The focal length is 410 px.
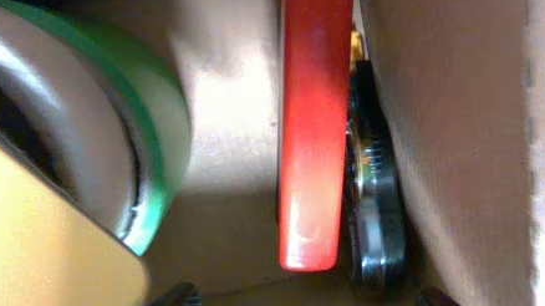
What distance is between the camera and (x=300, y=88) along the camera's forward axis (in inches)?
5.17

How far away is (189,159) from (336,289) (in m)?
0.085

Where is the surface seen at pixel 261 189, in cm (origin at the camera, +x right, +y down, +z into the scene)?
(-0.4, 1.6, 17.8)

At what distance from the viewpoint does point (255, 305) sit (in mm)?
177

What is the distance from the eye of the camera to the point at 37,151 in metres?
0.093

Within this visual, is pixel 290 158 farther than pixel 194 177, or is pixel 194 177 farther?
pixel 194 177

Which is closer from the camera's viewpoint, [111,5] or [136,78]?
[136,78]

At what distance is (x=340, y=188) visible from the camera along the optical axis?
13.8 centimetres

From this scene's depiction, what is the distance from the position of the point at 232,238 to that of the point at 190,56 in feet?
0.262

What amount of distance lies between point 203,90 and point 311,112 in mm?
54

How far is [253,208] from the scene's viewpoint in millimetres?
180

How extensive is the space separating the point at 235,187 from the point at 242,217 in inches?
0.56

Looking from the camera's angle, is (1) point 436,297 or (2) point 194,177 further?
(2) point 194,177

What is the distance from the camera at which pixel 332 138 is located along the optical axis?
0.440ft

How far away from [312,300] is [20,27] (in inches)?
5.55

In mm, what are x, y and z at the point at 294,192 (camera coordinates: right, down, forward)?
(8, 13, 137)

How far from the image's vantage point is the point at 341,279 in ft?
0.590

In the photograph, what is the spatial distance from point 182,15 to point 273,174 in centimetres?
7.3

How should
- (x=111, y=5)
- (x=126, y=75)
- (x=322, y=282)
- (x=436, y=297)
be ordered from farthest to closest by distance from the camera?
(x=322, y=282) > (x=111, y=5) > (x=126, y=75) > (x=436, y=297)

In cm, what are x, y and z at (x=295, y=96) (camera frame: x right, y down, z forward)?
(0.8, -1.8, 13.2)

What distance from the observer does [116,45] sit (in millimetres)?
131

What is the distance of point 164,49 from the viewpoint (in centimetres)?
16.2

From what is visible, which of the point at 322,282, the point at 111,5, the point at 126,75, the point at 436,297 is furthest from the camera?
the point at 322,282
